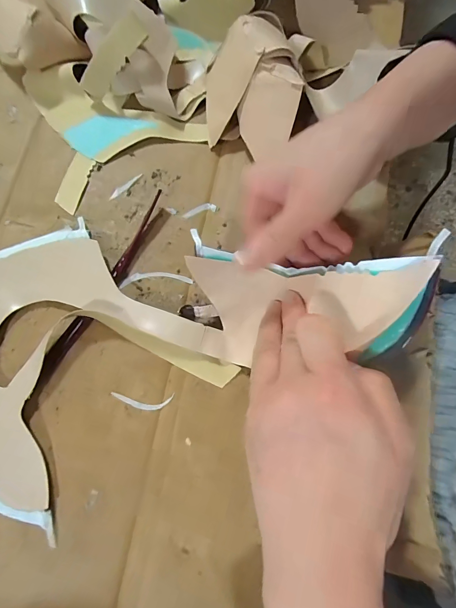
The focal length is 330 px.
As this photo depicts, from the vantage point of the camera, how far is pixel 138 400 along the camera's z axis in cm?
23.4

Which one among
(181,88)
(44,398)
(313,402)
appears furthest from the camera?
(181,88)

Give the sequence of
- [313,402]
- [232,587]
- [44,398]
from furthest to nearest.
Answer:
[44,398], [232,587], [313,402]

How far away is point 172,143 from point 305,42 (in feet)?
0.45

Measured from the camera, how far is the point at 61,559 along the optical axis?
8.21 inches

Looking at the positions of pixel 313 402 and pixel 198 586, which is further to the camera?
pixel 198 586

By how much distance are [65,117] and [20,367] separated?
0.695 feet

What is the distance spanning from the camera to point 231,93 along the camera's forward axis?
0.26 m

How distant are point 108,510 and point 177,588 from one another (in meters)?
0.06

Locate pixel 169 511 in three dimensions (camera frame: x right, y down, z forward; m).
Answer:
(-0.038, 0.136, 0.217)

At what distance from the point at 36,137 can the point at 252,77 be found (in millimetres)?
185

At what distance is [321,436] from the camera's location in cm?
15.0

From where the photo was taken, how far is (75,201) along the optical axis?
269 millimetres

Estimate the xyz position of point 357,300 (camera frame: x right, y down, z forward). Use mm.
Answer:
(75, -2, 192)

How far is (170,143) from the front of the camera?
0.28 meters

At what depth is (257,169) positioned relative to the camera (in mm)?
214

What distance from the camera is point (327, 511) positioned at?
14.3cm

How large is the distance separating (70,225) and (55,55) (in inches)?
5.79

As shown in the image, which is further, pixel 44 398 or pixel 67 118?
pixel 67 118

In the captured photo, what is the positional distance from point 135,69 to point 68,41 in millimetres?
69

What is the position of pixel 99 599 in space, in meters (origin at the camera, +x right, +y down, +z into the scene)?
(-0.079, 0.183, 0.205)

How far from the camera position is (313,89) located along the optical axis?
29.4cm

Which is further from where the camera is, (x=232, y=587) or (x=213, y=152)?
(x=213, y=152)
